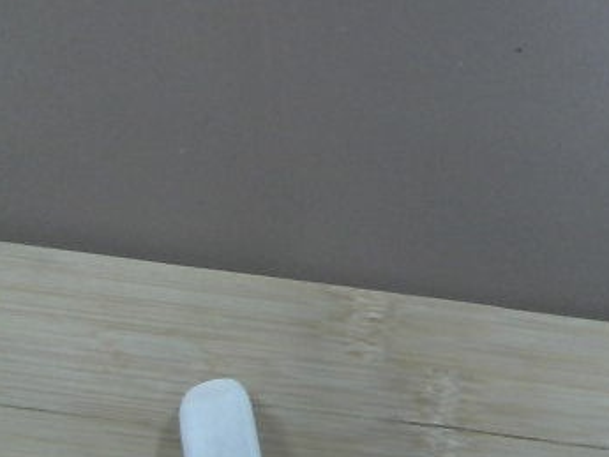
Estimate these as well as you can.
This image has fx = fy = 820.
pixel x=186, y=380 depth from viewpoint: 21.0 centimeters.
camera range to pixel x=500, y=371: 21.1 centimeters.
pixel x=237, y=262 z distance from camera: 23.4 centimeters.
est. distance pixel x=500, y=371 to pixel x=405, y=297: 3.2 centimeters.
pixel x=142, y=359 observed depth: 21.1 centimeters.
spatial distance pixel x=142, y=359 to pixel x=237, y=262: 4.0 centimeters.
